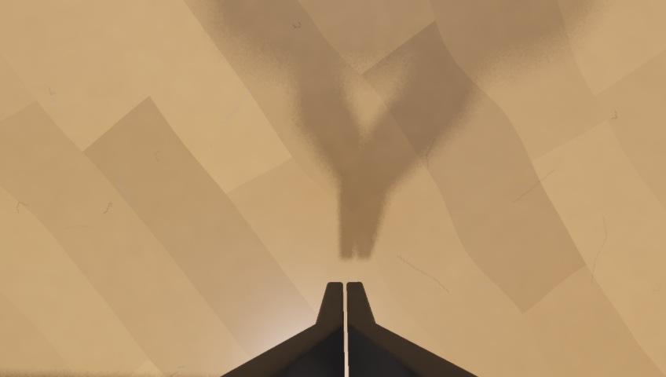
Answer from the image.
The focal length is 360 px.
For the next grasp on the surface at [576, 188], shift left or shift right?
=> right
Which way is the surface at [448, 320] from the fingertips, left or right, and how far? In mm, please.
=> 39 mm to the right
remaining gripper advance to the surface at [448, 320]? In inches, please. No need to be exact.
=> 1 in
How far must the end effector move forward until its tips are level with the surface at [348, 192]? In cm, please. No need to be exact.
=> 2 cm
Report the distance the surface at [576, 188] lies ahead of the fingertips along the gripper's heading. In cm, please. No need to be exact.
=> 2 cm
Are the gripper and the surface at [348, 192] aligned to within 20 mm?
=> nope
